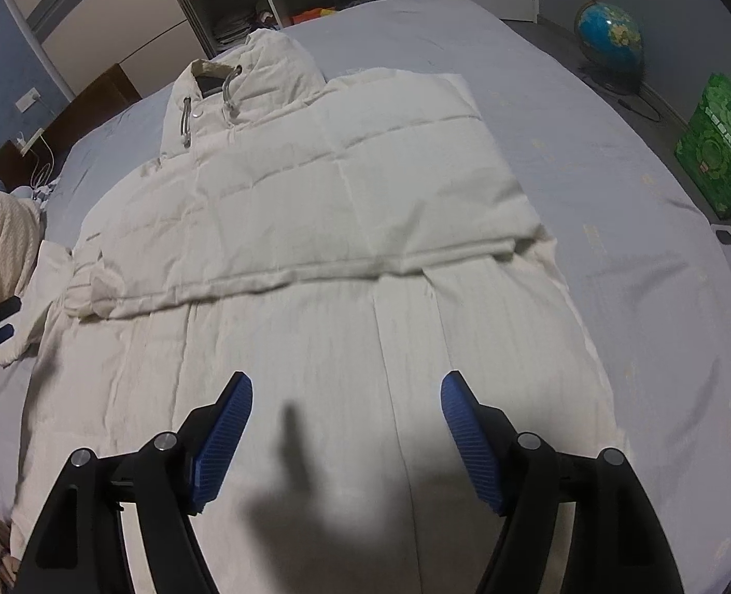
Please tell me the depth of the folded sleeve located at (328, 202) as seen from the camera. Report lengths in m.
0.21
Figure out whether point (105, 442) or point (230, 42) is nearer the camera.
point (105, 442)
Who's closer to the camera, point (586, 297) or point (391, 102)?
point (586, 297)
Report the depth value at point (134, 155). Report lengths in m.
0.50
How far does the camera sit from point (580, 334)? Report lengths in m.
0.15
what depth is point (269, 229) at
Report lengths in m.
0.21
